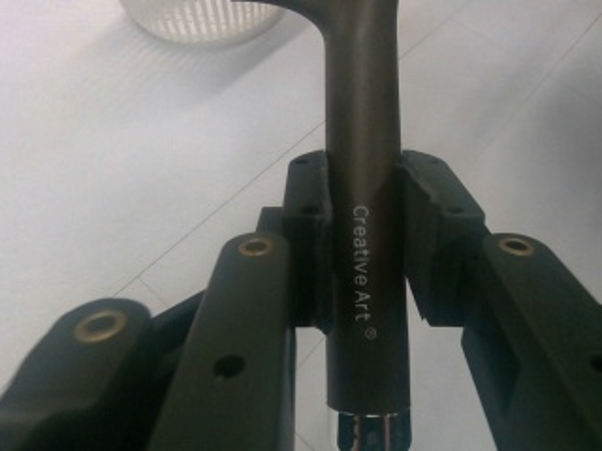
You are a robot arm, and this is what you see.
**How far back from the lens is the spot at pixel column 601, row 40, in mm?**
~313 millimetres

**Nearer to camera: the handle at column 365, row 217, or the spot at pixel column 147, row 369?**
the spot at pixel column 147, row 369

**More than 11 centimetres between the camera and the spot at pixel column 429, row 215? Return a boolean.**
false

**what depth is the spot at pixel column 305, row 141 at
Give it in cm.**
~25.9 centimetres

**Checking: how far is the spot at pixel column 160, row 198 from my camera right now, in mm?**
~239 millimetres

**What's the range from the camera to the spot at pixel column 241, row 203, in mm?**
~237 millimetres

